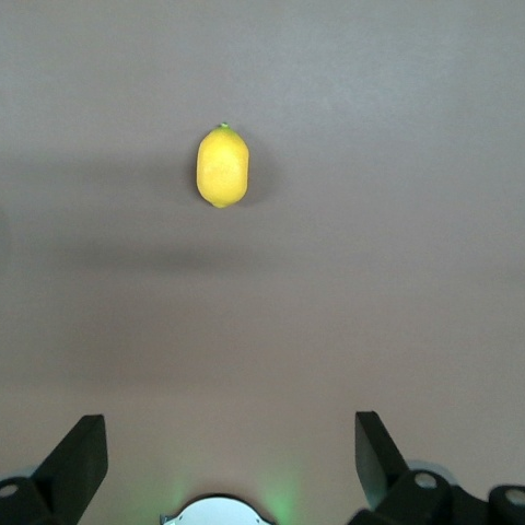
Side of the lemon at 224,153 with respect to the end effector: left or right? left
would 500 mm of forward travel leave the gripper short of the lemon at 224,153 no
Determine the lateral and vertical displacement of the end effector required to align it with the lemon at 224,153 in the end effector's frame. 24 mm to the left, then 144 mm up
